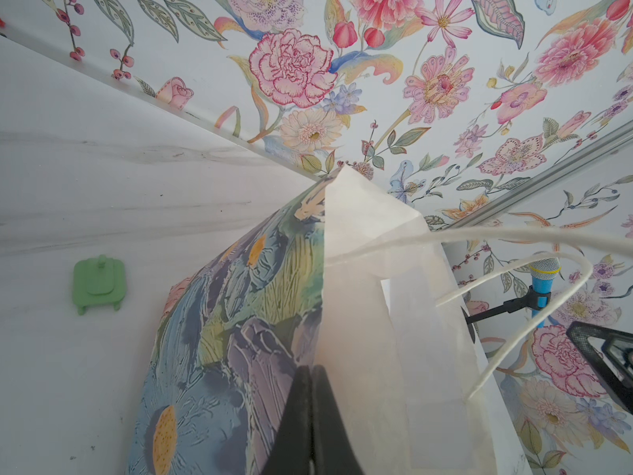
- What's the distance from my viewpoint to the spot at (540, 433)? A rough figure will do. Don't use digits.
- Seven hundred one millimetres.
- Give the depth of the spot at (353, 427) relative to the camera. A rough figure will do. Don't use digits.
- One hundred ninety-seven millimetres.
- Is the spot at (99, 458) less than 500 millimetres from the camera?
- Yes.
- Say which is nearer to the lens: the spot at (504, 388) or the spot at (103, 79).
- The spot at (103, 79).
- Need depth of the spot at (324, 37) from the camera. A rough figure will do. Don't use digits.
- Four hundred forty-eight millimetres.
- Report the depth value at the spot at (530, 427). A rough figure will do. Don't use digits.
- Seven hundred eighteen millimetres.
